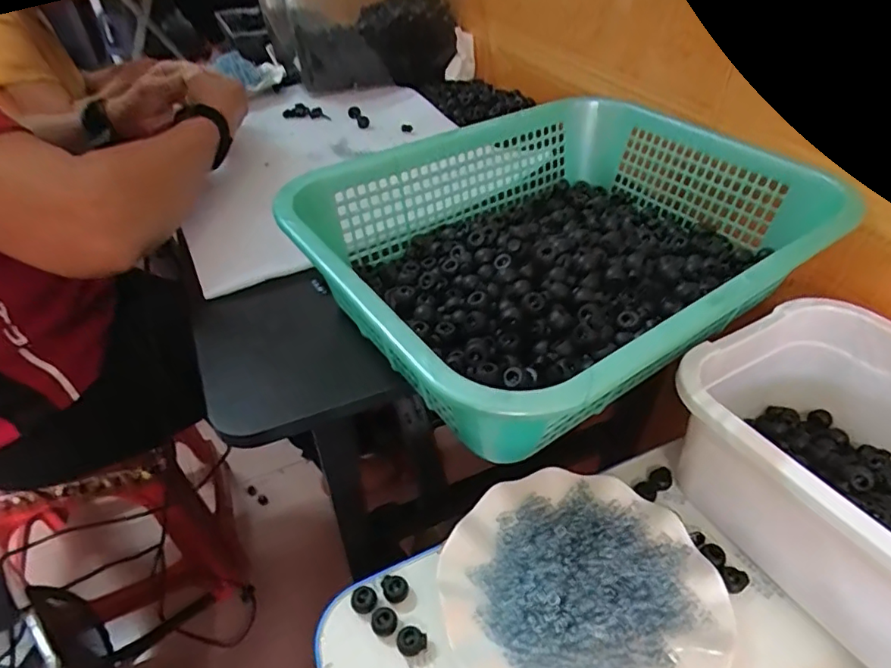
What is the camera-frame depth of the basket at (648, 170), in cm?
44.9
